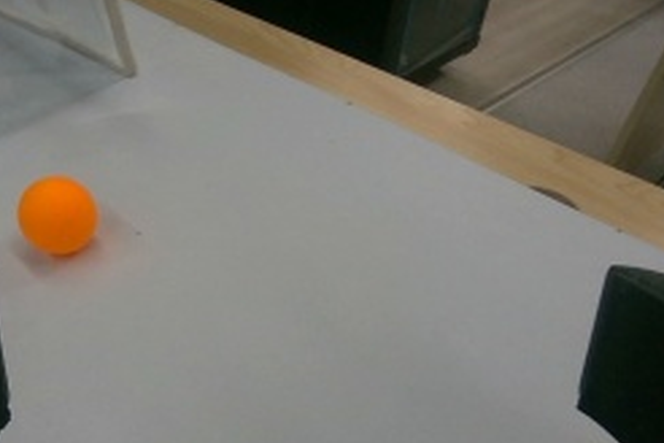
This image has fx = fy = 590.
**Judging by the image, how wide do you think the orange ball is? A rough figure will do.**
about 37 millimetres

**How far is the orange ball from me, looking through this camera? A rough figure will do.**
about 292 millimetres

